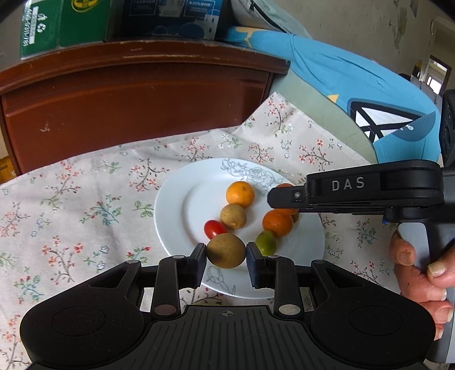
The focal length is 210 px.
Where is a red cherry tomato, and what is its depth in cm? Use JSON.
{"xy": [214, 228], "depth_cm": 21.1}
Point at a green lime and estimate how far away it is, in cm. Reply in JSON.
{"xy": [265, 242], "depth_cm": 20.8}
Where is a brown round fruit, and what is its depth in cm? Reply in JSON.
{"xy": [226, 250], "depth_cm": 14.3}
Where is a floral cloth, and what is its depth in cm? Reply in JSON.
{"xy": [70, 199], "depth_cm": 21.1}
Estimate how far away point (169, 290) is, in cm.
7.4
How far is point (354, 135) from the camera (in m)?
0.273
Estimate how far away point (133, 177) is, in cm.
25.9
